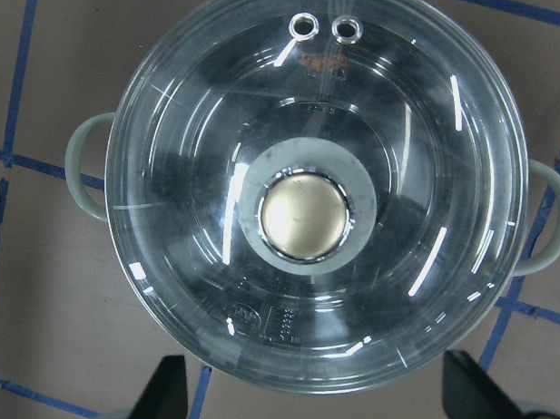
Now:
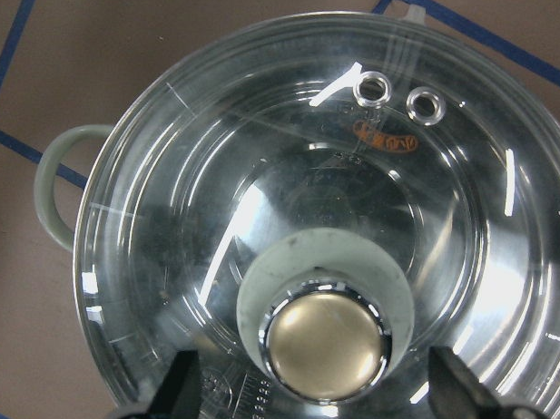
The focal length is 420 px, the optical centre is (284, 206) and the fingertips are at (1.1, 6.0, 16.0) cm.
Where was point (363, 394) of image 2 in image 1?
[342, 248]
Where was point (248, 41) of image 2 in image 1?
[205, 16]
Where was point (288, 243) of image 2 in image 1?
[265, 157]
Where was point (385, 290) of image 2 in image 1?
[347, 174]
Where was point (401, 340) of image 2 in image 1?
[368, 212]
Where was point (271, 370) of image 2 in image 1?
[270, 244]
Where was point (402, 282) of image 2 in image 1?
[359, 167]
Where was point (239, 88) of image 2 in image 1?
[210, 59]
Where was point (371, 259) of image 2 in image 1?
[331, 154]
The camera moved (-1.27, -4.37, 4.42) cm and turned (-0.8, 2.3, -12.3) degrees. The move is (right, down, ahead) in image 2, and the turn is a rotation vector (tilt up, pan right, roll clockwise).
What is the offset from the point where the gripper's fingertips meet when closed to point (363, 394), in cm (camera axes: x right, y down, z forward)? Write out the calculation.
Same point in image 1: (342, 248)
Lens distortion: small
Corrected for the turn = (342, 248) rotated by (0.8, -2.3, 12.3) degrees = (315, 251)
Disparity in y = 251 - 394 = -143 px
Pixels from centre = 251 - 206 = 45 px
Depth = (focal length * move down - pixels from centre * move ahead) / disparity = (420 * (-4.37) - 45 * 4.42) / (-143) = (-1835.4 - 198.9) / (-143) = -2034.3 / (-143) = 14.2 cm
Right of the camera = (x - centre x) * depth / focal length = (363 - 284) * 14.2 / 420 = 2.7 cm
Down from the camera = (y - centre y) * depth / focal length = (394 - 206) * 14.2 / 420 = 6.4 cm
Offset = (right, down, depth) - fingertips = (2.7, 6.4, 14.2) - (1.1, 6.0, 16.0) = (1.6, 0.4, -1.8) cm
Would the fingertips close on that exact spot? yes
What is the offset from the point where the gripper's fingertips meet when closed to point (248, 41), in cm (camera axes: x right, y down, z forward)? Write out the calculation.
Same point in image 1: (205, 16)
Lens distortion: small
Corrected for the turn = (205, 16) rotated by (0.8, -2.3, 12.3) degrees = (231, -7)
Disparity in y = -7 - 41 = -48 px
Pixels from centre = -7 - 206 = -213 px
Depth = (focal length * move down - pixels from centre * move ahead) / disparity = (420 * (-4.37) - (-213) * 4.42) / (-48) = (-1835.4 - (-941.46)) / (-48) = -893.94 / (-48) = 18.6 cm
Right of the camera = (x - centre x) * depth / focal length = (248 - 284) * 18.6 / 420 = -1.6 cm
Down from the camera = (y - centre y) * depth / focal length = (41 - 206) * 18.6 / 420 = -7.3 cm
Offset = (right, down, depth) - fingertips = (-1.6, -7.3, 18.6) - (1.1, 6.0, 16.0) = (-2.7, -13.3, 2.6) cm
Would the fingertips close on that exact spot? no
